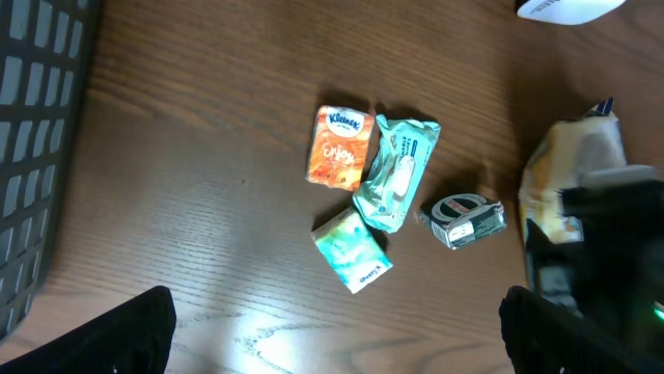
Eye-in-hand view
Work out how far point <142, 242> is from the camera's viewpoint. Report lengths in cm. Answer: 32.6 centimetres
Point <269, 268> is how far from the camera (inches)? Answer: 14.0 inches
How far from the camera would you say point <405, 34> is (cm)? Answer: 33.8 centimetres
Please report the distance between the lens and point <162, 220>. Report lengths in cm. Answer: 32.6 centimetres
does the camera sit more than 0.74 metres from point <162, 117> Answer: no
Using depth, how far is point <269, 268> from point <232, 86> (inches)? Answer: 7.3 inches
